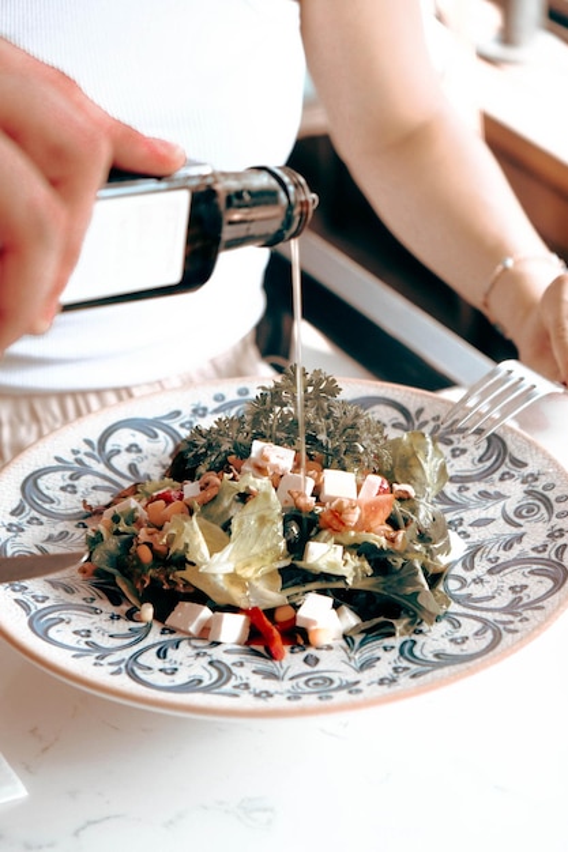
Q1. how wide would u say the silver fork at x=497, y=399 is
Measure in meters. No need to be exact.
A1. Something like 0.03 meters.

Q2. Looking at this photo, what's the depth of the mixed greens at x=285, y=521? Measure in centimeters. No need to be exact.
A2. That's 85 centimeters.

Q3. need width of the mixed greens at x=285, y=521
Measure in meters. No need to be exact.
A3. Something like 0.17 meters.

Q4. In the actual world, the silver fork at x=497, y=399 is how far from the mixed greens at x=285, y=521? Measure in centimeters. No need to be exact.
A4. Around 18 centimeters, point to point.

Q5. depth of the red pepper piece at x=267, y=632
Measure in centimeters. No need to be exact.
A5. Maybe 80 centimeters.

